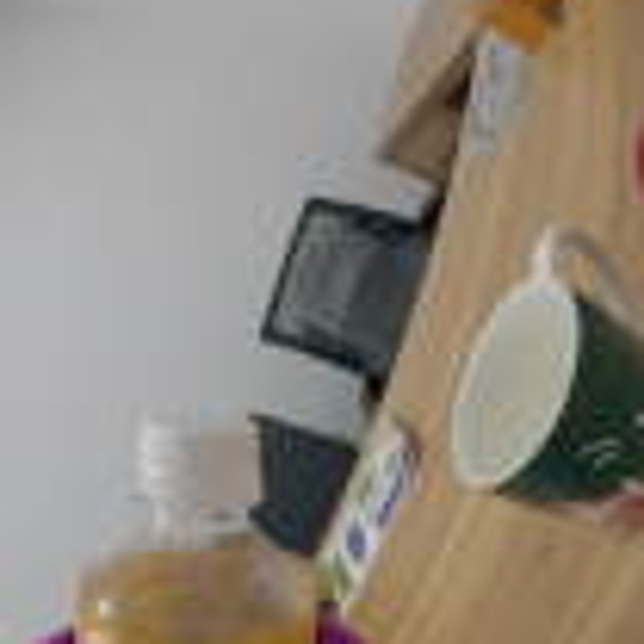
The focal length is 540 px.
| far object the black chair seen at (349, 287) vs the wooden table seen at (622, 393) | the black chair |
| closer to viewer the green mug seen at (572, 380) vs point (102, 294) | the green mug seen at (572, 380) |
| distance to point (15, 232) minus distance to point (201, 634) | 1.53 m |
| camera proximity point (238, 591) vs point (300, 411) | point (238, 591) |
| nearer to lens (point (58, 176) / point (356, 287)) | point (356, 287) |
